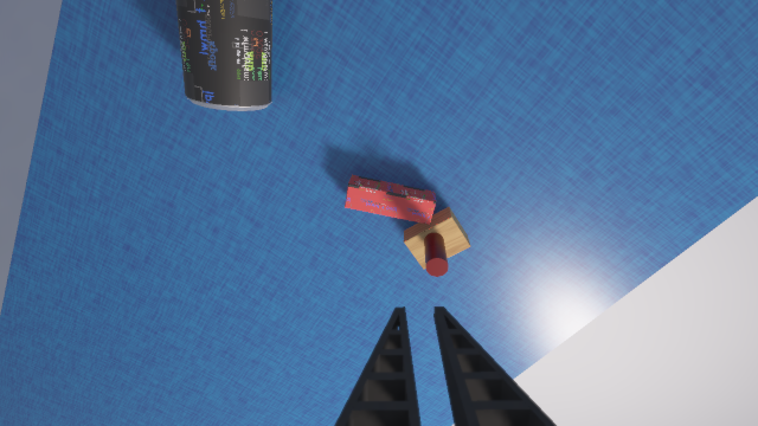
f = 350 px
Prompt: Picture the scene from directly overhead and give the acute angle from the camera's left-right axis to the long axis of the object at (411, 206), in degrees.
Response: 11 deg

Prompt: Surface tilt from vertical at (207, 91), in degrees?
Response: 88 deg

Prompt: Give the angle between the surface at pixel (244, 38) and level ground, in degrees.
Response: 46 deg

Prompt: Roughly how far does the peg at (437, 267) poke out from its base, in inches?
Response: 2 inches

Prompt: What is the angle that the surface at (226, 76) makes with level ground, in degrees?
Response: 22 deg

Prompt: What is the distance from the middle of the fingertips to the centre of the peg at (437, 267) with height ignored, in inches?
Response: 4 inches

